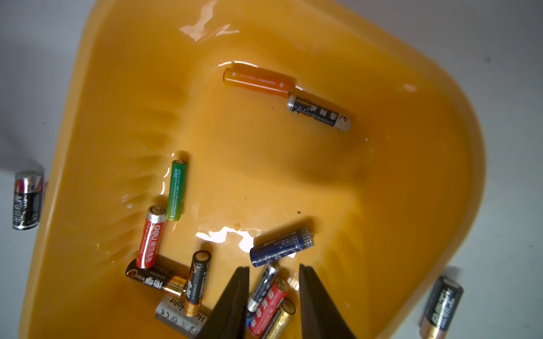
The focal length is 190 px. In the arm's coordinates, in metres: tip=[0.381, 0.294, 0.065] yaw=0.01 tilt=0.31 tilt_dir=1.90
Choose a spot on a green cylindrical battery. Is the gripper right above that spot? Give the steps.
Green cylindrical battery: pixel (178, 179)
Going straight down, the gripper lands at: (278, 228)
Offset right in the picture: about -0.072 m
Offset up in the picture: about 0.035 m
Picture right, in the arm's axes = (cos(yaw), sin(yaw)) = (cos(0.01), sin(0.01)) = (1.000, 0.010)
Picture up, in the arm's axes = (-sin(yaw), cos(yaw)) = (-0.010, 1.000)
Move = offset right * picture right + offset up * picture up = -0.072 * (1.000, 0.010) + 0.035 * (-0.010, 1.000) = (-0.072, 0.034) m
Goal = tip + move = (0.381, 0.294) + (-0.072, 0.034) = (0.309, 0.328) m
Distance to move = sqrt((-0.072)^2 + 0.034^2) = 0.080 m
Lined up (within 0.02 m)? 0.080 >= 0.02, so no
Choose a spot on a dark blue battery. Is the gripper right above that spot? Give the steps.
Dark blue battery: pixel (295, 241)
Going straight down, the gripper lands at: (278, 228)
Offset right in the picture: about 0.012 m
Offset up in the picture: about -0.005 m
Picture right, in the arm's axes = (cos(yaw), sin(yaw)) = (cos(0.01), sin(0.01)) = (1.000, 0.010)
Picture up, in the arm's axes = (-sin(yaw), cos(yaw)) = (-0.010, 1.000)
Move = offset right * picture right + offset up * picture up = 0.012 * (1.000, 0.010) + (-0.005) * (-0.010, 1.000) = (0.012, -0.005) m
Goal = tip + move = (0.381, 0.294) + (0.012, -0.005) = (0.393, 0.289) m
Distance to move = sqrt(0.012^2 + (-0.005)^2) = 0.013 m
Lined up (within 0.02 m)? 0.013 < 0.02, so yes
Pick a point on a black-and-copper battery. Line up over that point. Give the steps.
Black-and-copper battery: pixel (447, 291)
Going straight down, the gripper lands at: (278, 228)
Offset right in the picture: about 0.121 m
Offset up in the picture: about -0.037 m
Picture right, in the arm's axes = (cos(yaw), sin(yaw)) = (cos(0.01), sin(0.01)) = (1.000, 0.010)
Picture up, in the arm's axes = (-sin(yaw), cos(yaw)) = (-0.010, 1.000)
Move = offset right * picture right + offset up * picture up = 0.121 * (1.000, 0.010) + (-0.037) * (-0.010, 1.000) = (0.121, -0.036) m
Goal = tip + move = (0.381, 0.294) + (0.121, -0.036) = (0.502, 0.258) m
Distance to move = sqrt(0.121^2 + (-0.036)^2) = 0.126 m
Already lined up (within 0.02 m)? 0.126 >= 0.02, so no
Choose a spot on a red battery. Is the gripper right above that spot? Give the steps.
Red battery: pixel (155, 220)
Going straight down, the gripper lands at: (278, 228)
Offset right in the picture: about -0.091 m
Offset up in the picture: about 0.005 m
Picture right, in the arm's axes = (cos(yaw), sin(yaw)) = (cos(0.01), sin(0.01)) = (1.000, 0.010)
Picture up, in the arm's axes = (-sin(yaw), cos(yaw)) = (-0.010, 1.000)
Move = offset right * picture right + offset up * picture up = -0.091 * (1.000, 0.010) + 0.005 * (-0.010, 1.000) = (-0.091, 0.004) m
Goal = tip + move = (0.381, 0.294) + (-0.091, 0.004) = (0.290, 0.298) m
Distance to move = sqrt((-0.091)^2 + 0.004^2) = 0.091 m
Lined up (within 0.02 m)? 0.091 >= 0.02, so no
